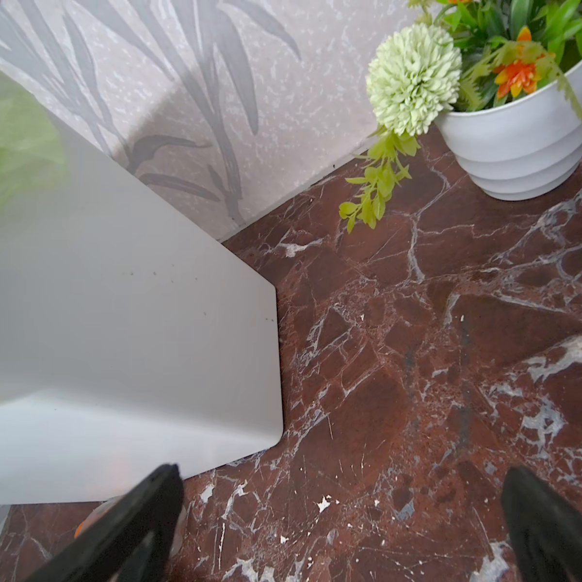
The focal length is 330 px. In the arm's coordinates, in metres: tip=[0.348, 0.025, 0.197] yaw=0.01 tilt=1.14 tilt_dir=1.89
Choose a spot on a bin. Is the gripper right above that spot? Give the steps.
Bin: at (111, 327)
Where the gripper would land: (481, 503)
Offset right in the image ≈ -0.179 m
Offset up in the image ≈ 0.097 m
Image right, in the arm's axes = (cos(yaw), sin(yaw)) = (cos(0.01), sin(0.01)) = (1.000, 0.010)
Image up, in the arm's axes = (-sin(yaw), cos(yaw)) = (-0.010, 1.000)
Move = offset right × image right + offset up × image up = -0.179 × (1.000, 0.010) + 0.097 × (-0.010, 1.000) = (-0.180, 0.095) m
New position = tip + move = (0.348, 0.025) + (-0.180, 0.095) = (0.168, 0.120) m
Distance to move = √((-0.180)² + 0.095²) = 0.204 m
Lined up (within 0.02 m)? 0.204 ≥ 0.02, so no
